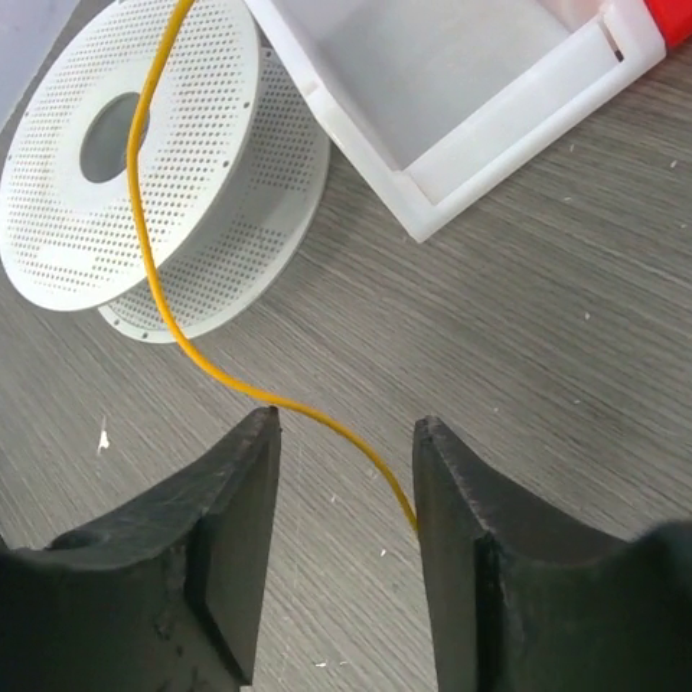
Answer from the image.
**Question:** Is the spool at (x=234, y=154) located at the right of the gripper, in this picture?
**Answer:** no

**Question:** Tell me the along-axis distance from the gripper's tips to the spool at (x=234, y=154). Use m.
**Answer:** 0.169

